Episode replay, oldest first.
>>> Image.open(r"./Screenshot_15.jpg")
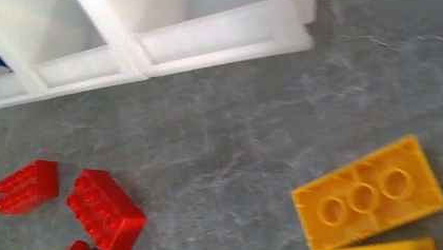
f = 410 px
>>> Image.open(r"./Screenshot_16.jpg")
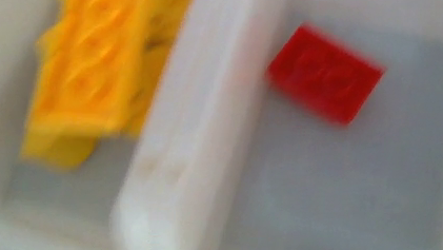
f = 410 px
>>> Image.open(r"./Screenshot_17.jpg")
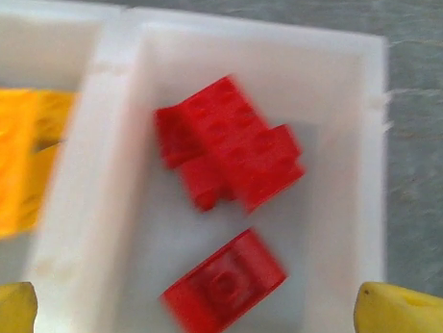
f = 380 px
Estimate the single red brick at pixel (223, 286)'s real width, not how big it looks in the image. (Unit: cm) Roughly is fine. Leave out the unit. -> 3
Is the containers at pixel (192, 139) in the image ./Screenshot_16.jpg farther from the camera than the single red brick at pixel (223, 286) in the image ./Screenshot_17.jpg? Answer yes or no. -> No
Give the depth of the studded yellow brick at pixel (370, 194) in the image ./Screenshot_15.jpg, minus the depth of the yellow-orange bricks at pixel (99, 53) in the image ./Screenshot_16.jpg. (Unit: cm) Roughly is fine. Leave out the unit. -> 3
